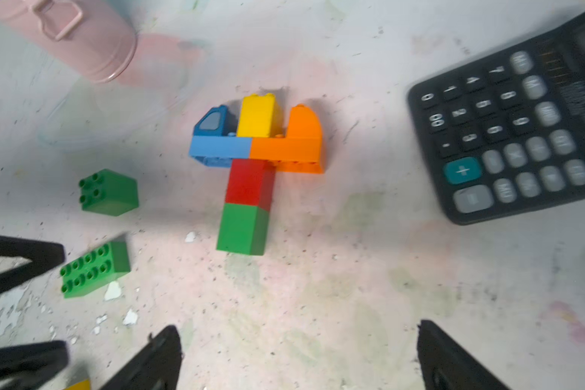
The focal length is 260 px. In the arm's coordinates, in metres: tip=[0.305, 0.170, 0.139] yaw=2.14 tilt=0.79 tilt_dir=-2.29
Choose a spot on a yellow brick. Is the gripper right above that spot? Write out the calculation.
Yellow brick: at (262, 116)
Where the gripper would land: (334, 298)
Error right in the picture ≈ -0.057 m
Error up in the picture ≈ 0.149 m
Picture right, in the arm's axes = (cos(yaw), sin(yaw)) = (cos(2.14), sin(2.14)) = (-0.539, 0.842)
Picture up, in the arm's axes = (-sin(yaw), cos(yaw)) = (-0.842, -0.539)
Move = error right × picture right + error up × picture up = -0.057 × (-0.539, 0.842) + 0.149 × (-0.842, -0.539) = (-0.095, -0.128) m
Goal = tip + move = (0.305, 0.170) + (-0.095, -0.128) = (0.210, 0.042) m
Distance to move = √((-0.095)² + (-0.128)²) = 0.159 m
Lined up (within 0.02 m)? 0.159 ≥ 0.02, so no
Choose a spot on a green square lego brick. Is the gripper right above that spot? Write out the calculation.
Green square lego brick: at (244, 220)
Where the gripper would land: (334, 298)
Error right in the picture ≈ -0.070 m
Error up in the picture ≈ 0.058 m
Picture right, in the arm's axes = (cos(yaw), sin(yaw)) = (cos(2.14), sin(2.14)) = (-0.539, 0.842)
Picture up, in the arm's axes = (-sin(yaw), cos(yaw)) = (-0.842, -0.539)
Move = error right × picture right + error up × picture up = -0.070 × (-0.539, 0.842) + 0.058 × (-0.842, -0.539) = (-0.011, -0.090) m
Goal = tip + move = (0.305, 0.170) + (-0.011, -0.090) = (0.294, 0.080) m
Distance to move = √((-0.011)² + (-0.090)²) = 0.091 m
Lined up (within 0.02 m)? 0.091 ≥ 0.02, so no
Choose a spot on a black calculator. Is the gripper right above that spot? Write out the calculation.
Black calculator: at (534, 121)
Where the gripper would land: (334, 298)
Error right in the picture ≈ 0.155 m
Error up in the picture ≈ 0.122 m
Picture right, in the arm's axes = (cos(yaw), sin(yaw)) = (cos(2.14), sin(2.14)) = (-0.539, 0.842)
Picture up, in the arm's axes = (-sin(yaw), cos(yaw)) = (-0.842, -0.539)
Move = error right × picture right + error up × picture up = 0.155 × (-0.539, 0.842) + 0.122 × (-0.842, -0.539) = (-0.186, 0.065) m
Goal = tip + move = (0.305, 0.170) + (-0.186, 0.065) = (0.119, 0.235) m
Distance to move = √((-0.186)² + 0.065²) = 0.197 m
Lined up (within 0.02 m)? 0.197 ≥ 0.02, so no
